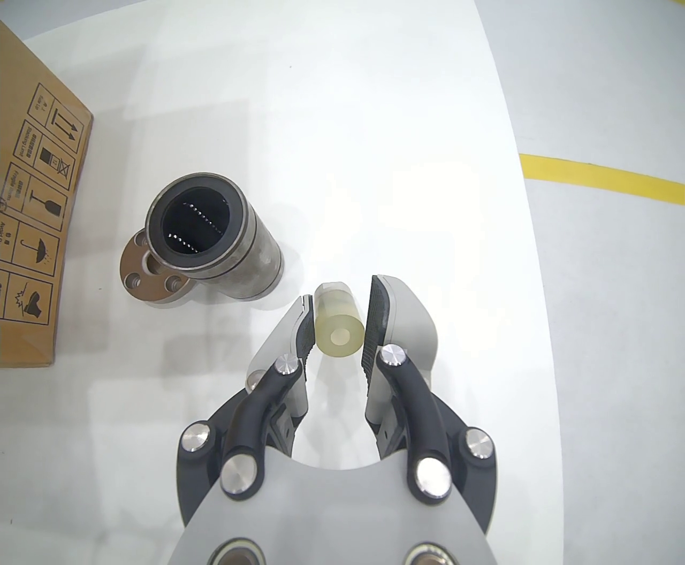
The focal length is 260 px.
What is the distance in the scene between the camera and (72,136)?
0.21 metres

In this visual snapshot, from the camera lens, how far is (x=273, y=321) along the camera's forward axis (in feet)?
0.61

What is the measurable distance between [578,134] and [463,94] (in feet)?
3.69

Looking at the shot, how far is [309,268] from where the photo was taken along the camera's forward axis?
19.3 centimetres

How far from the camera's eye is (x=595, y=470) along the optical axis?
67.3cm

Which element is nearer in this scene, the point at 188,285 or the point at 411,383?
the point at 411,383

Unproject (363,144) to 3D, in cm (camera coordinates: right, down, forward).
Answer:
(1.9, -11.5, 21.2)

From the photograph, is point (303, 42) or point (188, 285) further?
point (303, 42)

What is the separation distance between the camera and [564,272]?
0.80 m

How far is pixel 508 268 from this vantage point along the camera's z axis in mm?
184

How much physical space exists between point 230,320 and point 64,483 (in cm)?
16.8

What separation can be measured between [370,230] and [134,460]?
0.23 metres

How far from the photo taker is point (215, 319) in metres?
0.19

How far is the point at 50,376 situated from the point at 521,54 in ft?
5.48

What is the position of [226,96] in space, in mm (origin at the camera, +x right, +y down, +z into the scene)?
(-105, -174, 231)

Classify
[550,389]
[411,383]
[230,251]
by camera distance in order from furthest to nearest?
[550,389], [230,251], [411,383]

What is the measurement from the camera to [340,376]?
0.583ft

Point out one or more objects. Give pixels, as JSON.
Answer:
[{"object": "bearing", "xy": [214, 239]}, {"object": "small yellowish roller", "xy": [337, 327]}]
